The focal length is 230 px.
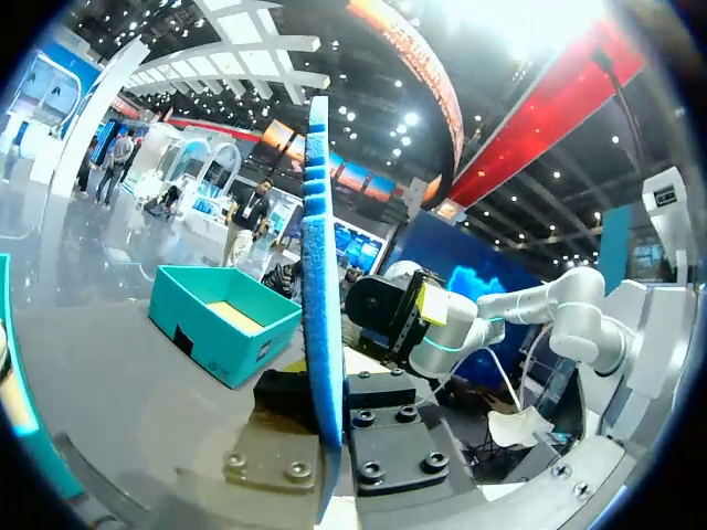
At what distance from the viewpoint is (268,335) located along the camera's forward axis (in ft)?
1.602

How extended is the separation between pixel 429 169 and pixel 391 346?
276.56 inches

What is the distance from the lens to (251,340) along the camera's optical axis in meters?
0.395

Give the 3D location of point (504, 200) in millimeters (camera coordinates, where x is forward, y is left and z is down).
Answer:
(5390, -4523, -1828)

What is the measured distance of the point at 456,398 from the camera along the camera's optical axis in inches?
105.09

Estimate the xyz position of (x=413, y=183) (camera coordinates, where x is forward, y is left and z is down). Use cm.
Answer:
(675.5, -210.3, -250.0)

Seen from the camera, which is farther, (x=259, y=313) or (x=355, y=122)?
(x=355, y=122)

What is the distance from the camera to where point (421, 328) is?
26.0 cm

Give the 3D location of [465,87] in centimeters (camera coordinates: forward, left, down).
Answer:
(326.5, -243.5, -359.3)

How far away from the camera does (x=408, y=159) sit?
629.6 centimetres

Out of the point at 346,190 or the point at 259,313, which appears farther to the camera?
the point at 346,190

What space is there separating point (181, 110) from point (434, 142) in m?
9.663

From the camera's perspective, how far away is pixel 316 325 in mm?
64

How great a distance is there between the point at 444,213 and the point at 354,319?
7239 millimetres

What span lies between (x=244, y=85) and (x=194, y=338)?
8.071 m

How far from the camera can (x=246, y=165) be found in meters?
6.585

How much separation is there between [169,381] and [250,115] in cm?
890.4

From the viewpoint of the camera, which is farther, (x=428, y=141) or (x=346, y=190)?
(x=346, y=190)

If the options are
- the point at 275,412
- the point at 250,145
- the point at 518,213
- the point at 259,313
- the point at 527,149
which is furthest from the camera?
the point at 250,145

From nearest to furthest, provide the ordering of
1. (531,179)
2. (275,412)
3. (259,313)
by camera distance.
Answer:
1. (275,412)
2. (259,313)
3. (531,179)

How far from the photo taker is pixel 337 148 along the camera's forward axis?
6.881 m

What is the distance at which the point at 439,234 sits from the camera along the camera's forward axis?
7.831ft

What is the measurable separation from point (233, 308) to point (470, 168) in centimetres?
597.9
